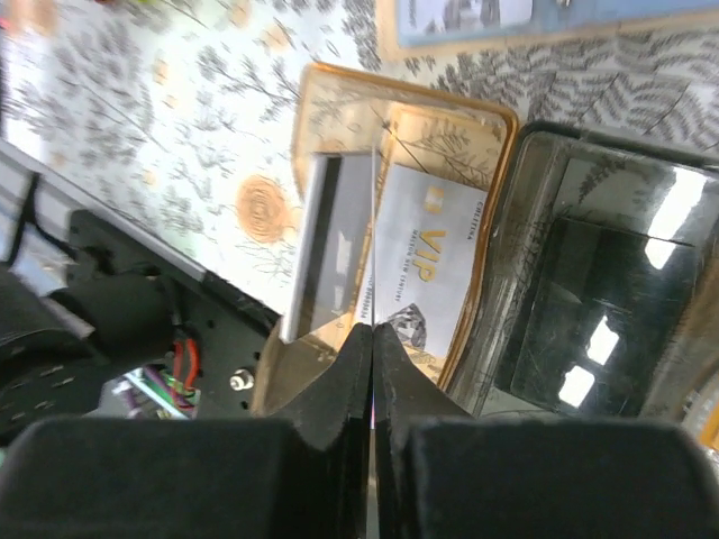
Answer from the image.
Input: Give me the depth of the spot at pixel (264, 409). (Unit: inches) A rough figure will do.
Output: 12 in
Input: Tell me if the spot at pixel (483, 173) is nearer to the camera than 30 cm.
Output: yes
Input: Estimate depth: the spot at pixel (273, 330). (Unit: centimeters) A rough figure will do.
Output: 29 cm
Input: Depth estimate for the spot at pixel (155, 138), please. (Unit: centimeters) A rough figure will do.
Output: 31 cm
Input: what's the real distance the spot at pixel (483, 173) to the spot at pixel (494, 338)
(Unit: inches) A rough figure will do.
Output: 3 in
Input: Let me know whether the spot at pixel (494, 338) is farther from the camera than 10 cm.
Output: yes
